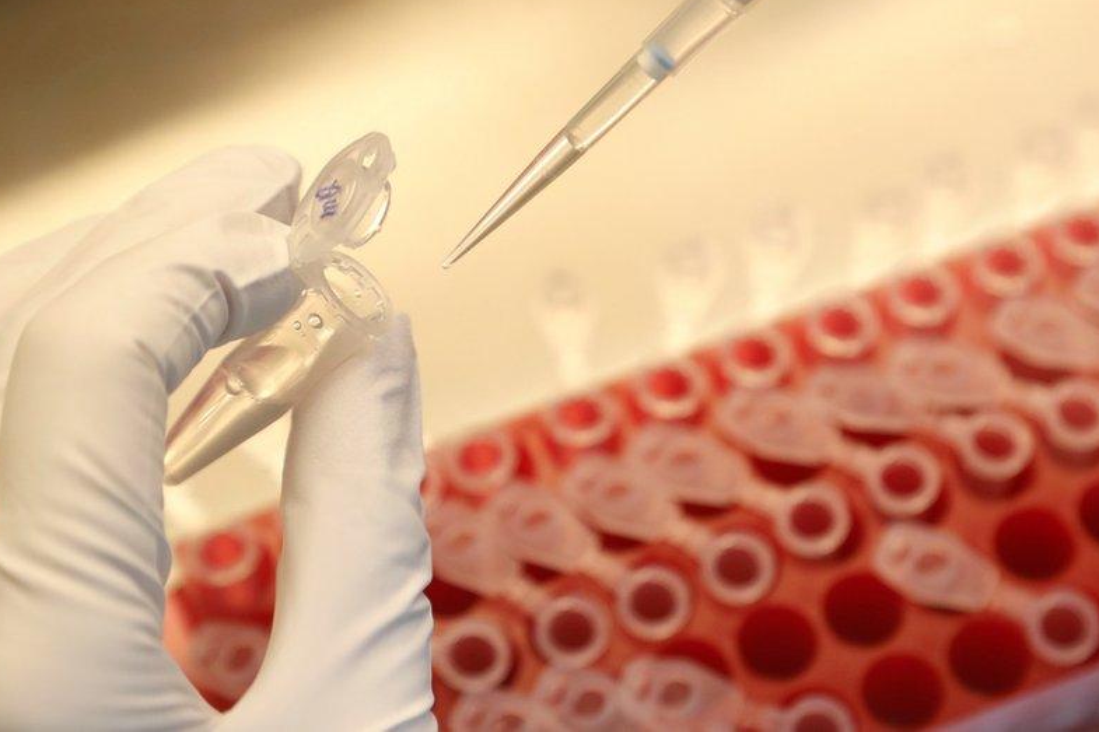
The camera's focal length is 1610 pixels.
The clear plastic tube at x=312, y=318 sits 21cm from the camera.
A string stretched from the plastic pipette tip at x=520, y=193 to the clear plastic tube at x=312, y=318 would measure 3cm.
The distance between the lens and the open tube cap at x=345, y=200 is 20cm.
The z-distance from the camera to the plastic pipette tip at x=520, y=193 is 21cm.
